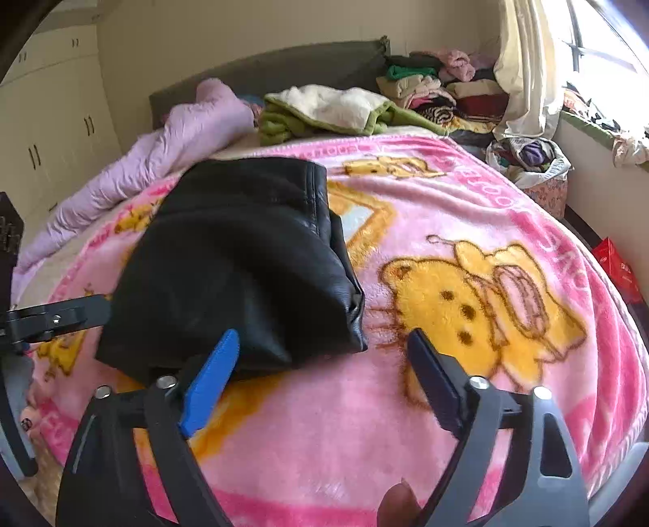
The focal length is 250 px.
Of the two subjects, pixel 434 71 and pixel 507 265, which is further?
pixel 434 71

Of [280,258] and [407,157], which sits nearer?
[280,258]

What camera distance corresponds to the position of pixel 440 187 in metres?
0.380

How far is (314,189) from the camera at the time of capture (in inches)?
9.75

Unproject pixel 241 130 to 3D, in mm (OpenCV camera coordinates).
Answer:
(-417, -699, 1096)

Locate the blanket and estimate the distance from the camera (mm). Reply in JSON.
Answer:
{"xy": [466, 251], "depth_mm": 252}

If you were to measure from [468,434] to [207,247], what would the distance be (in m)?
0.185

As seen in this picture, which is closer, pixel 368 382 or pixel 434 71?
pixel 368 382

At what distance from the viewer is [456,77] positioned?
3.605 feet

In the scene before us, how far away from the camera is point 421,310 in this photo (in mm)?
203

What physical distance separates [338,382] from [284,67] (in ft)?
7.072

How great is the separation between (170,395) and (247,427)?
0.391 ft

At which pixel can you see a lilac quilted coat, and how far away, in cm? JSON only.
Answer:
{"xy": [170, 137], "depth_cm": 78.8}

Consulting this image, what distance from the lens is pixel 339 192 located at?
412 mm

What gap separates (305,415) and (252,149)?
3.115 ft

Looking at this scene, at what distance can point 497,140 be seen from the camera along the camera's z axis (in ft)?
3.718

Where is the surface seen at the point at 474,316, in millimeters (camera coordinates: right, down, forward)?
(135, 45, 189)

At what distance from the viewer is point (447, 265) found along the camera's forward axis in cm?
24.0

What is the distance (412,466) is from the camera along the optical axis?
11.5 cm
